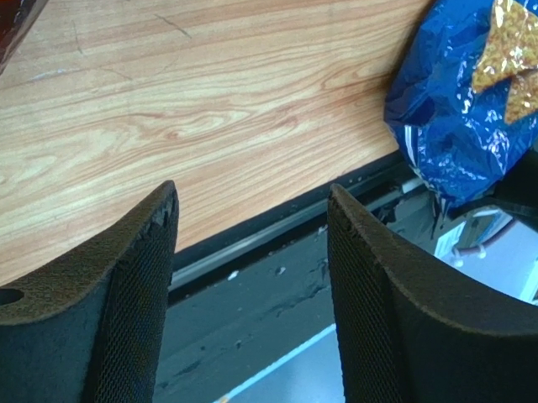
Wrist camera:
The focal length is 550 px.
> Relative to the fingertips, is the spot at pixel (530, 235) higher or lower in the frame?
Lower.
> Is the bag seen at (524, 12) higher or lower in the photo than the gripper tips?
Higher.
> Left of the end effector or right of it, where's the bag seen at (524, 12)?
Right.
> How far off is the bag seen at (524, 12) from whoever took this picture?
33.9 centimetres.
